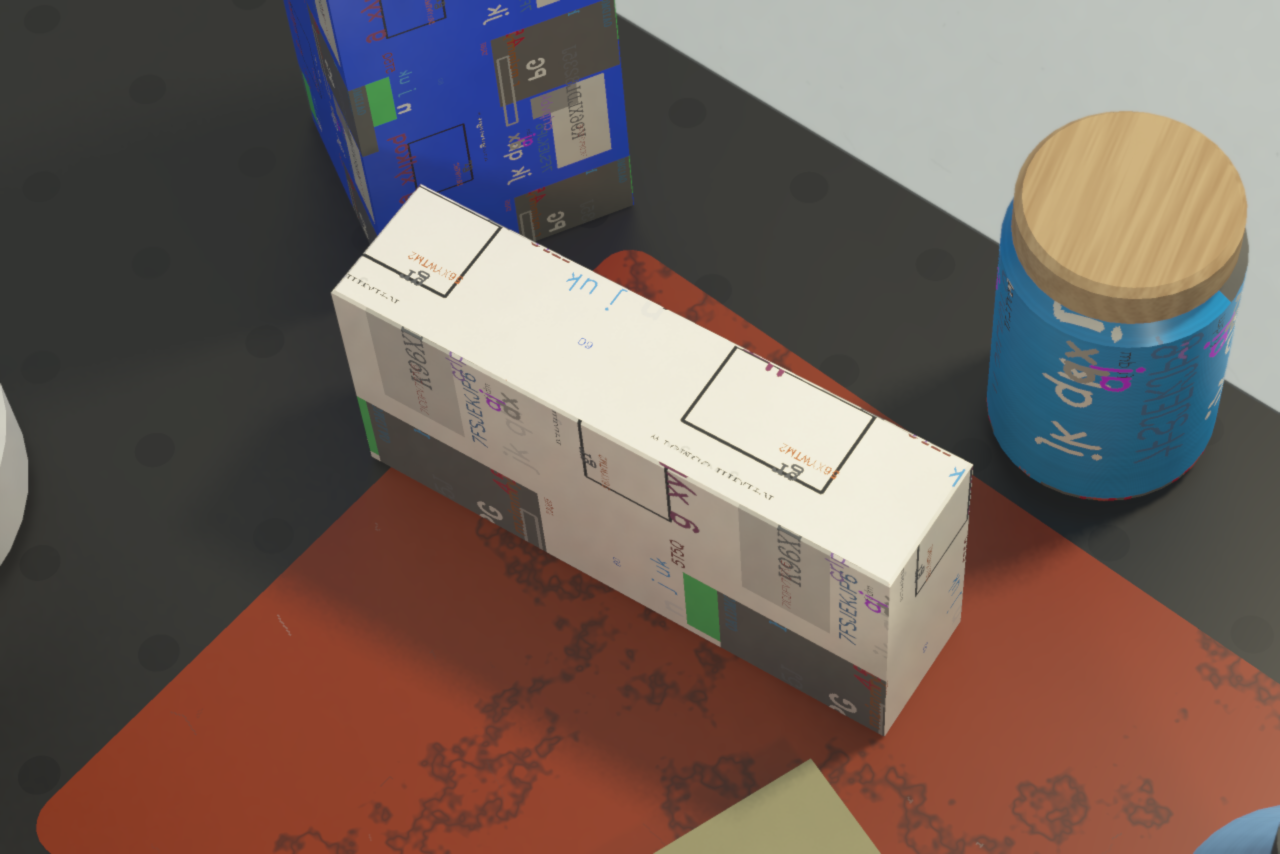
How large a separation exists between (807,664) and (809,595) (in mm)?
38

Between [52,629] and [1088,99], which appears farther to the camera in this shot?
[1088,99]

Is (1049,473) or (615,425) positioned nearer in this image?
(615,425)

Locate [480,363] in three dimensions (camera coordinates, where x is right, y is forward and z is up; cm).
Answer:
(-4.0, 75.9, 1.6)

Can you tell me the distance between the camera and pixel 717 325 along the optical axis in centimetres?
86.1

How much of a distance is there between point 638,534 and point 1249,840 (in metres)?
0.21

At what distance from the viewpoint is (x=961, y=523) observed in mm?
755

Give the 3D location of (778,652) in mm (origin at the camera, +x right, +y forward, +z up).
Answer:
(36, 787, -59)

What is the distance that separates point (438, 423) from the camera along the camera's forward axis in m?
0.80

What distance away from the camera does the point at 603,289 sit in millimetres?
769

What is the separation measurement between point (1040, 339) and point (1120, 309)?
2.9 centimetres

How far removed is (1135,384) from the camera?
76.8 cm

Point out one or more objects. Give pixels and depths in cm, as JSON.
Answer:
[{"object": "jar", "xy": [1116, 304], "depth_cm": 74.2}]

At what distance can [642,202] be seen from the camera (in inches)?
34.86

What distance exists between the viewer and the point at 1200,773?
780 millimetres

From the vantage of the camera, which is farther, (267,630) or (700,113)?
(700,113)

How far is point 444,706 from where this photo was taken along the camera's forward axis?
80.2 centimetres

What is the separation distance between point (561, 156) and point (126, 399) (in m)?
0.14
